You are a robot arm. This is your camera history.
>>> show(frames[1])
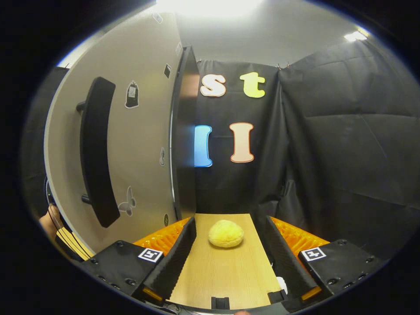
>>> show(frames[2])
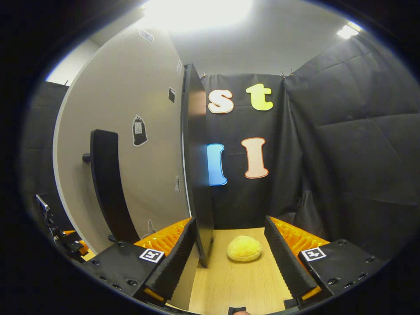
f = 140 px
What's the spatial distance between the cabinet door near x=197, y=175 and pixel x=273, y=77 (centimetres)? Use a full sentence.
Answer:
The distance separating the cabinet door near x=197, y=175 and pixel x=273, y=77 is roughly 107.4 centimetres.
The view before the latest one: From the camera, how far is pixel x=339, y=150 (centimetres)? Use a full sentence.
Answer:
The camera is separated from pixel x=339, y=150 by 41.2 centimetres.
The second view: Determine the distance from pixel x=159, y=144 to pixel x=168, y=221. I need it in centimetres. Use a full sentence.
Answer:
The distance from pixel x=159, y=144 to pixel x=168, y=221 is 17.9 centimetres.
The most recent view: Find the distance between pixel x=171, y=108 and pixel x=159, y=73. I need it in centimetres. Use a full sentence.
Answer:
The 3D distance between pixel x=171, y=108 and pixel x=159, y=73 comes to 11.0 centimetres.
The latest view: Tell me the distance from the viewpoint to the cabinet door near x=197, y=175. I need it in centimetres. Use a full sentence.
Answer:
The z-distance from the camera to the cabinet door near x=197, y=175 is 46.5 centimetres.
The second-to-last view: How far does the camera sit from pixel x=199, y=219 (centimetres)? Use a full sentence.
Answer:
The distance between the camera and pixel x=199, y=219 comes out to 73.9 centimetres.
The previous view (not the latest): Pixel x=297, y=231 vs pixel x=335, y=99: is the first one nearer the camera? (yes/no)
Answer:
yes
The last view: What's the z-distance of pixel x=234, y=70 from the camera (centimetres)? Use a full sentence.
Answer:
The camera sees pixel x=234, y=70 at a depth of 101.4 centimetres.
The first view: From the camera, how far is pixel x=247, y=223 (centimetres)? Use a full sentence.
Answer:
In camera coordinates, pixel x=247, y=223 has a depth of 67.8 centimetres.
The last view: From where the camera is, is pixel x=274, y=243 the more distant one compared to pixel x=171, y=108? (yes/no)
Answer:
no
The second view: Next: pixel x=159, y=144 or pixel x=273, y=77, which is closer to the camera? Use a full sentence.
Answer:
Of pixel x=159, y=144 and pixel x=273, y=77, the lower depth value goes to pixel x=159, y=144.
